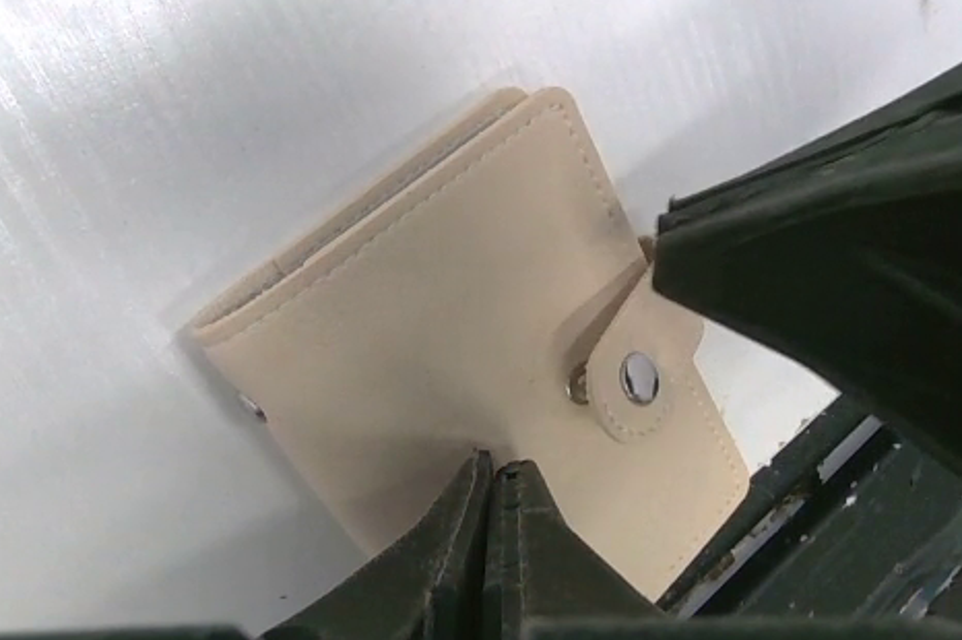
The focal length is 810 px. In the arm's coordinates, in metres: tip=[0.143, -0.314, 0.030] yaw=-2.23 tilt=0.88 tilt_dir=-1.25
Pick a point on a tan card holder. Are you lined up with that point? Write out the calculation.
Tan card holder: at (471, 306)
Spot straight below the gripper: (455, 458)
Error right in the picture ≈ -0.003 m
Error up in the picture ≈ 0.032 m
Picture right, in the arm's axes = (cos(yaw), sin(yaw)) = (cos(-2.23), sin(-2.23)) = (-0.612, -0.790)
Picture up, in the arm's axes = (-sin(yaw), cos(yaw)) = (0.790, -0.612)
Move = error right × picture right + error up × picture up = -0.003 × (-0.612, -0.790) + 0.032 × (0.790, -0.612) = (0.027, -0.017) m
New position = tip + move = (0.143, -0.314) + (0.027, -0.017) = (0.170, -0.331) m
Distance to move = √(0.027² + (-0.017)²) = 0.032 m
Lined up (within 0.02 m)? 0.032 ≥ 0.02, so no
